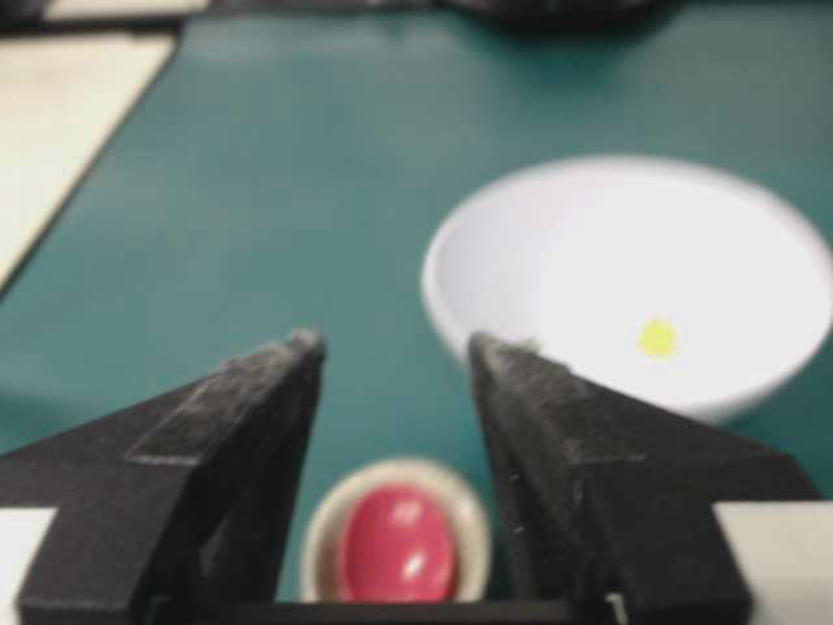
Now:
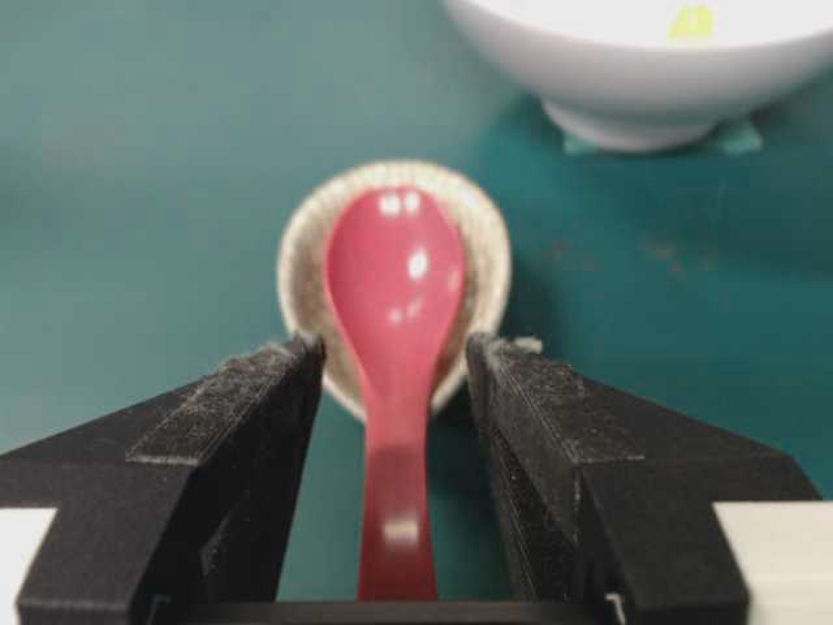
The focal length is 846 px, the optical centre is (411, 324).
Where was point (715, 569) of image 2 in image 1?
on the gripper
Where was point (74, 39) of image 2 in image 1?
[171, 302]
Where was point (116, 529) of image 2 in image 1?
on the gripper
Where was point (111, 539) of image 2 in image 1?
on the gripper
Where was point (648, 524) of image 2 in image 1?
on the gripper
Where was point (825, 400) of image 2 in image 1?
out of view
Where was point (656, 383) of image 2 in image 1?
out of view
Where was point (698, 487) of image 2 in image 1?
on the gripper
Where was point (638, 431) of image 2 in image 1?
on the gripper
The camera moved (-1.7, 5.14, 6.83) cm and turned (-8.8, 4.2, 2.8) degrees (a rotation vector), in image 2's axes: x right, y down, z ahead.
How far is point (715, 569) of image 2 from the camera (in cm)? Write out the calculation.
In image 1: it moves with the camera, so can't triangulate
Depth by eye ≈ 7.5 cm
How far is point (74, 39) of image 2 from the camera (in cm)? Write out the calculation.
In image 1: (171, 302)
Lens distortion: small
With the camera's turn undone = (171, 302) rotated by (8.8, -4.2, -2.8) degrees = (94, 182)
Shift in y = 182 - 39 = 143 px
Pixels from centre = 182 - 324 = -142 px
Depth = (focal length × move down - pixels from centre × move ahead) / shift = (846 × 5.14 - (-142) × 6.83) / 143 = (4348.44 - (-969.86)) / 143 = 5318.3 / 143 = 37.2 cm
